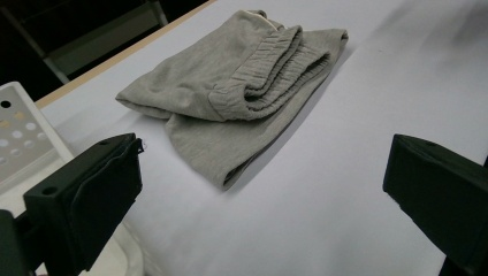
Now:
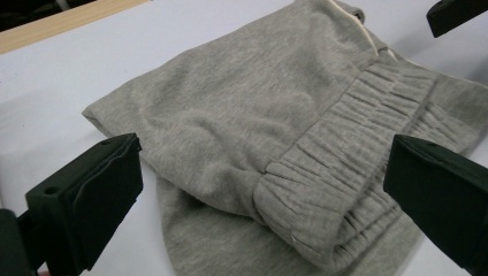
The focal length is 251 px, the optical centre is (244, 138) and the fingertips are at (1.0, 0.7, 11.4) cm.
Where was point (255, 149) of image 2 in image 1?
[208, 83]
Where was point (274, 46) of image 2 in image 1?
[219, 44]
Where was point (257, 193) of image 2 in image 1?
[209, 95]
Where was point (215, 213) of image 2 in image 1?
[198, 126]
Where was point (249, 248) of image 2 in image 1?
[217, 135]
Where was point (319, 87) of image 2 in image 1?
[242, 52]
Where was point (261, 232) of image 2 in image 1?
[223, 126]
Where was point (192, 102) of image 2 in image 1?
[175, 82]
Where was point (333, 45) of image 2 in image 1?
[250, 32]
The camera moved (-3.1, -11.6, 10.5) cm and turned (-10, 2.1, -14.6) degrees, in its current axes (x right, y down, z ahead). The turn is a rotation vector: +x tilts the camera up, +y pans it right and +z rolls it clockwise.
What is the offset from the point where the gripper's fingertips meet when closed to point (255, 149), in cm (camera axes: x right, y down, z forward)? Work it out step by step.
In image 1: (208, 83)
Lens distortion: small
Corrected for the turn = (208, 83) rotated by (10, -2.1, 14.6) degrees = (218, 26)
Disparity in y = 26 − 149 = -123 px
Pixels from centre = 26 − 138 = -112 px
Depth = (focal length × move down − pixels from centre × move ahead) / disparity = (251 × (-11.6) − (-112) × 10.5) / (-123) = (-2911.6 − (-1176)) / (-123) = -1735.6 / (-123) = 14.1 cm
Right of the camera = (x − centre x) × depth / focal length = (255 − 244) × 14.1 / 251 = 0.6 cm
Down from the camera = (y − centre y) × depth / focal length = (149 − 138) × 14.1 / 251 = 0.6 cm
Offset = (right, down, depth) − fingertips = (0.6, 0.6, 14.1) − (1.0, 0.7, 11.4) = (-0.4, -0.1, 2.7) cm
Would the fingertips close on that exact spot? no
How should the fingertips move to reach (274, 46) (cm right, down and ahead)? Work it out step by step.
In image 1: (219, 44)
Lens distortion: small
Corrected for the turn = (219, 44) rotated by (10, -2.1, 14.6) degrees = (240, -15)
Disparity in y = -15 − 46 = -61 px
Pixels from centre = -15 − 138 = -153 px
Depth = (focal length × move down − pixels from centre × move ahead) / disparity = (251 × (-11.6) − (-153) × 10.5) / (-61) = (-2911.6 − (-1606.5)) / (-61) = -1305.1 / (-61) = 21.4 cm
Right of the camera = (x − centre x) × depth / focal length = (274 − 244) × 21.4 / 251 = 2.6 cm
Down from the camera = (y − centre y) × depth / focal length = (46 − 138) × 21.4 / 251 = -7.8 cm
Offset = (right, down, depth) − fingertips = (2.6, -7.8, 21.4) − (1.0, 0.7, 11.4) = (1.6, -8.5, 10.0) cm
Would the fingertips close on that exact spot? no
